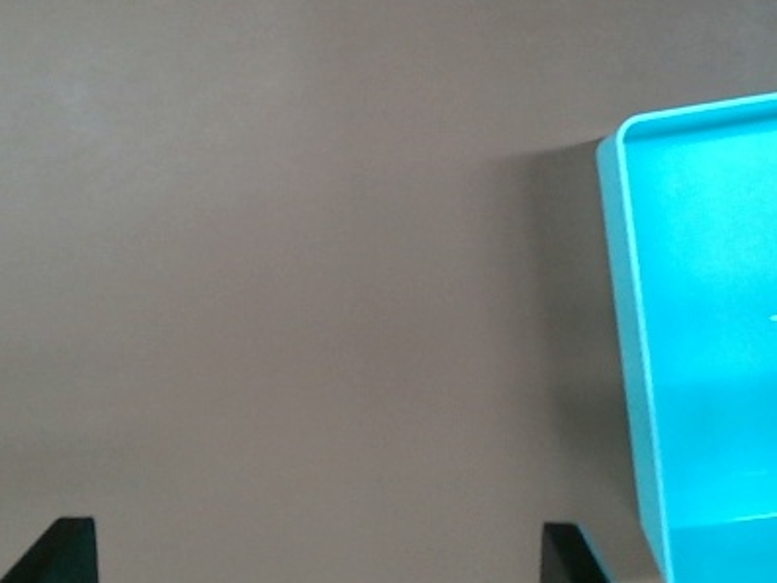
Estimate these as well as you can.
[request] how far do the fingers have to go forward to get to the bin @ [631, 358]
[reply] The remaining forward travel before the fingers are even with the bin @ [631, 358] is 344mm.
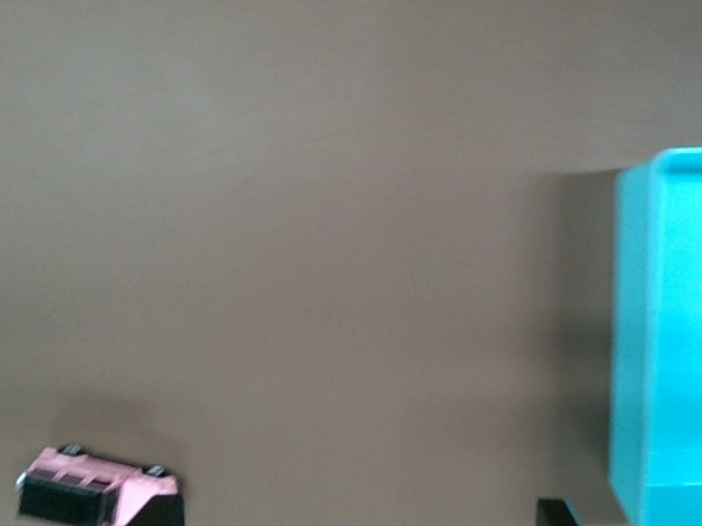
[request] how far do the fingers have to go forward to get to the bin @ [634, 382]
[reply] The remaining forward travel before the fingers are even with the bin @ [634, 382] is 323mm.
